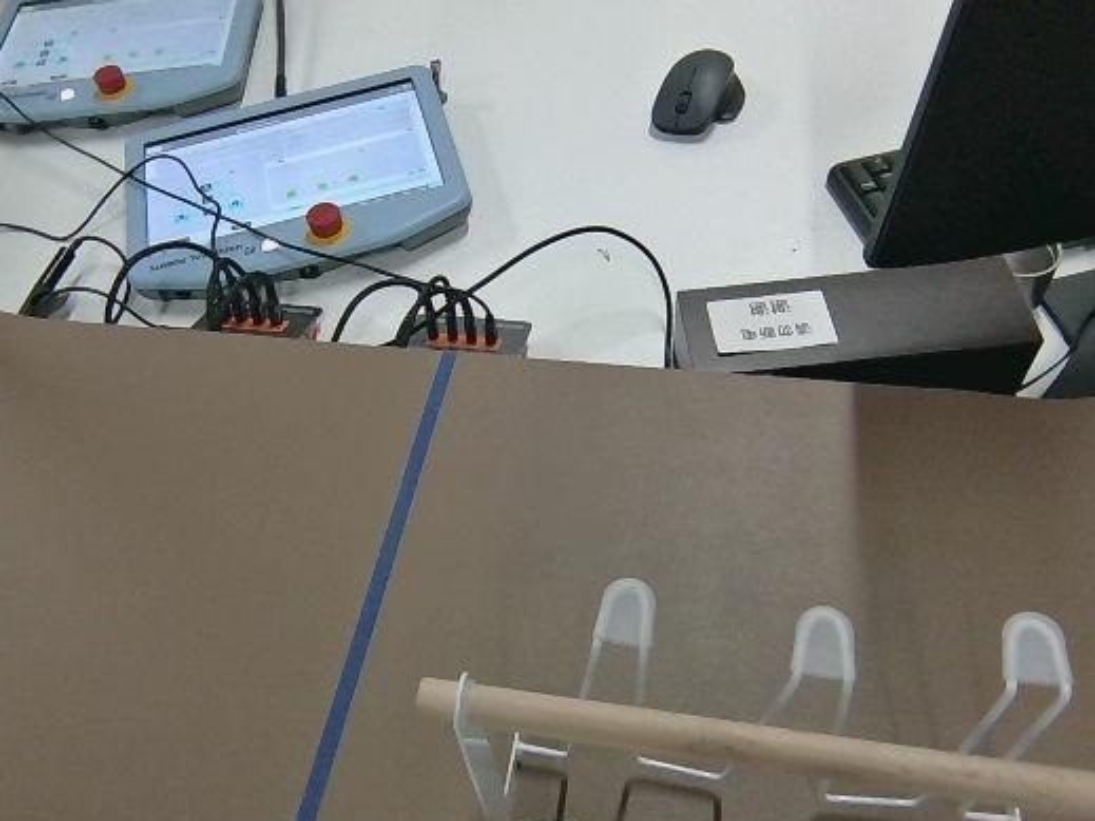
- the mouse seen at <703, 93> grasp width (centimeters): 7.9
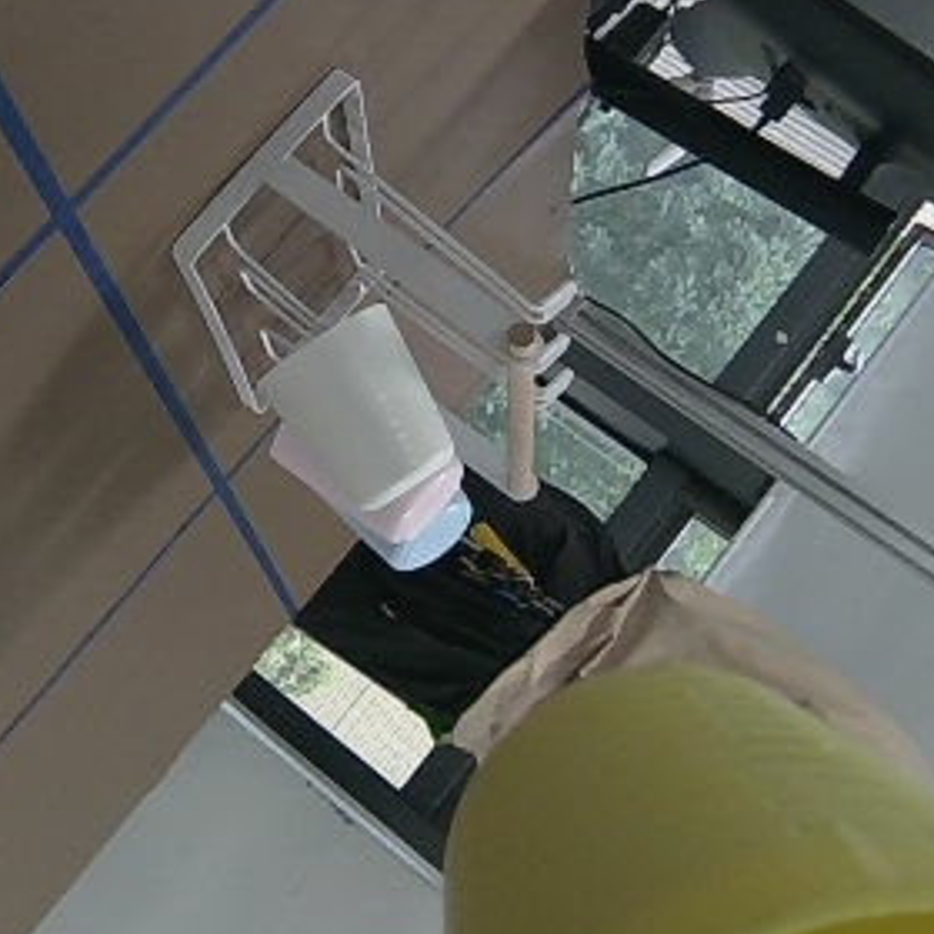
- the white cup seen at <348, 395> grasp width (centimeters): 6.6
